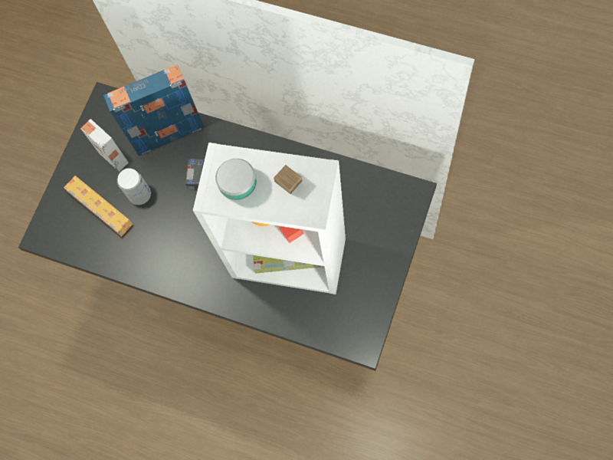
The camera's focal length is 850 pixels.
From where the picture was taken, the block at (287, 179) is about 1.79 metres away.
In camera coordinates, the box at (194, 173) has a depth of 2.38 metres.
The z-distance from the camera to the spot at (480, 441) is 3.04 metres.
